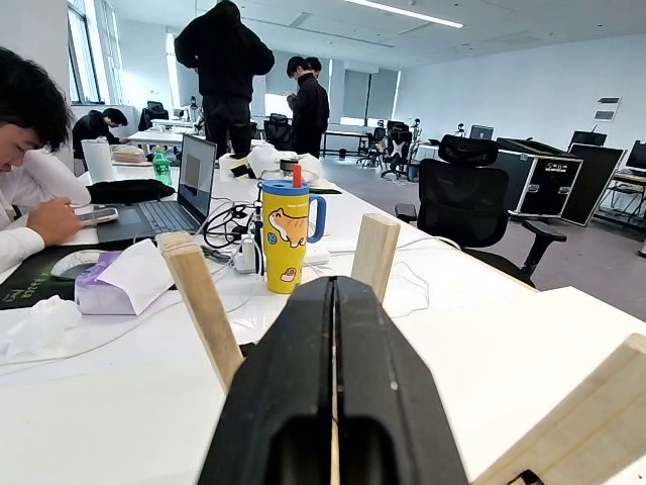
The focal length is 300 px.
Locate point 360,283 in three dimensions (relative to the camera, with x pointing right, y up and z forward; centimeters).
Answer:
(0.9, -0.6, 8.8)

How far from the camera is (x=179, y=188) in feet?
3.424

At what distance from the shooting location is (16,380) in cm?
36.3

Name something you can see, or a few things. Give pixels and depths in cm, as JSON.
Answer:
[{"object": "tissue pack", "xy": [110, 287], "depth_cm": 46.9}, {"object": "laptop", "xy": [192, 186], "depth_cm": 94.2}]

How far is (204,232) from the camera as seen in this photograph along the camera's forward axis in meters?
0.810

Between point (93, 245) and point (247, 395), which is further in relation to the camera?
point (93, 245)

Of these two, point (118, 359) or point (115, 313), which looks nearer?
point (118, 359)

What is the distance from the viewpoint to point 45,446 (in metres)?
0.297

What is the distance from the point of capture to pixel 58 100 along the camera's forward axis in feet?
2.304

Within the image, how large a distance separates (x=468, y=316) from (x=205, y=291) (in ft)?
1.804

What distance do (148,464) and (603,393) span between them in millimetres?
364

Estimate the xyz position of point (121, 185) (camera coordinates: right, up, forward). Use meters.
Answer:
(-0.710, 0.269, 1.044)

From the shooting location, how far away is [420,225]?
5.260 feet

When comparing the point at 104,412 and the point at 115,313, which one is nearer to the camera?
the point at 104,412

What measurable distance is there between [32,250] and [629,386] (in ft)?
2.918

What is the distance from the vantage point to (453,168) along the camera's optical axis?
64.32 inches

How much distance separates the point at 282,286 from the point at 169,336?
0.681 feet

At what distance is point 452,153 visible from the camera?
64.60 inches
